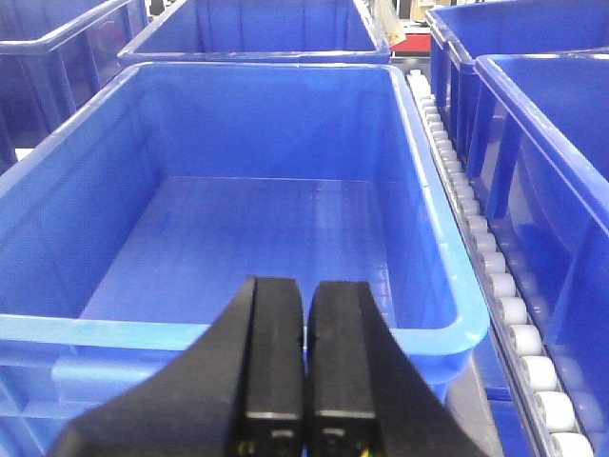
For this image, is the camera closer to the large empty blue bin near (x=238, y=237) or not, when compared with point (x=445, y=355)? No
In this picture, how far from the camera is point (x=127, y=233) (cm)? Around 54.0 cm
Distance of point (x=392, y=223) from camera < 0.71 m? Yes
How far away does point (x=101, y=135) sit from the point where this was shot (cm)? Around 47.2 cm
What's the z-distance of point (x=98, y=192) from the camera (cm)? Around 46.8 cm
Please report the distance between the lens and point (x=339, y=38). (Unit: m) Around 1.007 m
